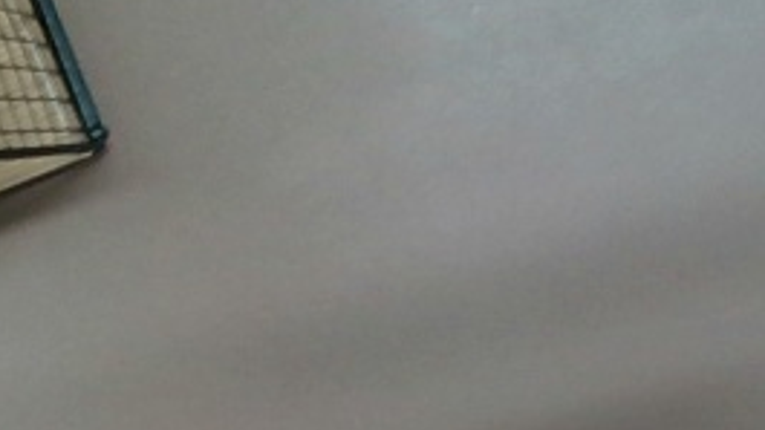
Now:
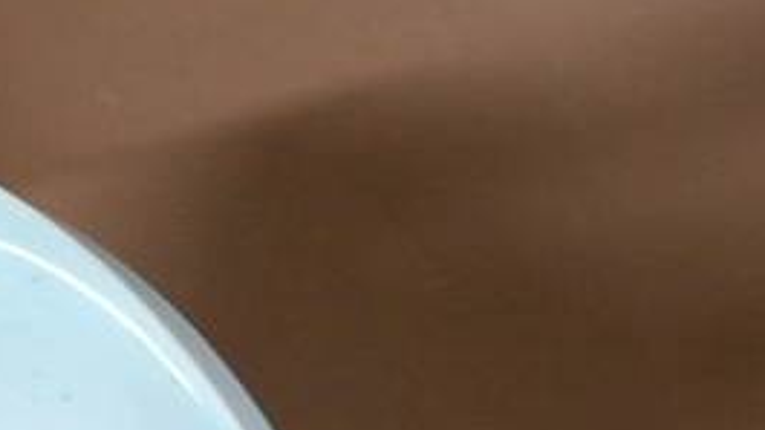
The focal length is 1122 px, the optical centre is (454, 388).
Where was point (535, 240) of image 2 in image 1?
out of view
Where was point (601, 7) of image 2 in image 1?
out of view
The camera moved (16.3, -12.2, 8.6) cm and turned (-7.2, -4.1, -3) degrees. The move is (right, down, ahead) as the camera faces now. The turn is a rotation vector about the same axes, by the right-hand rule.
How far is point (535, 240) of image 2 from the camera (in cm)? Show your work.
In image 1: out of view, so can't triangulate
Depth: about 33.6 cm
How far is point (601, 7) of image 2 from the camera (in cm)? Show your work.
In image 1: out of view, so can't triangulate
Depth: about 30.8 cm
